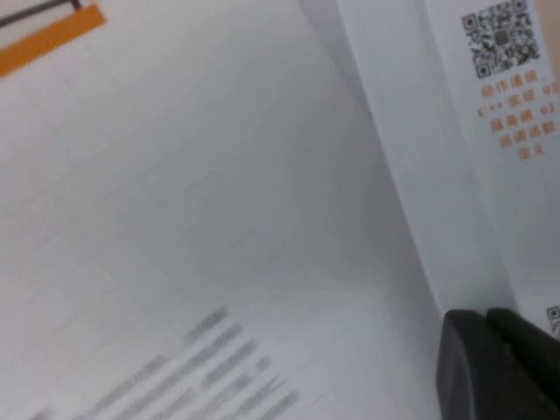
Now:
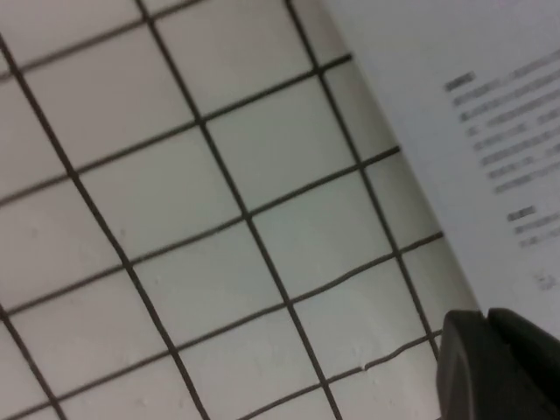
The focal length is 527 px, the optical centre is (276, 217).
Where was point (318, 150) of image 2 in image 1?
out of view
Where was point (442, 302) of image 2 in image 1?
out of view
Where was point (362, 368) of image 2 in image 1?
out of view
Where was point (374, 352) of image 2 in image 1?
out of view
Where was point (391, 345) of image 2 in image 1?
out of view
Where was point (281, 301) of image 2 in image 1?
out of view
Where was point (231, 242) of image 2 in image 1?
out of view
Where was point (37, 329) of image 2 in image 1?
out of view
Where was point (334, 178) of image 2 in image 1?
out of view
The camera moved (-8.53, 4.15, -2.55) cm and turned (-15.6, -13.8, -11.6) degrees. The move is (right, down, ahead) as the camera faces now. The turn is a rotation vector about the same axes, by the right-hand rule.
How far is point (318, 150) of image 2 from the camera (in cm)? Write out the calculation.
Match in image 1: out of view, so can't triangulate
Depth by eye: about 22.9 cm
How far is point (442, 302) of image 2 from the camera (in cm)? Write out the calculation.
Match in image 1: out of view, so can't triangulate
Depth by eye: about 24.9 cm
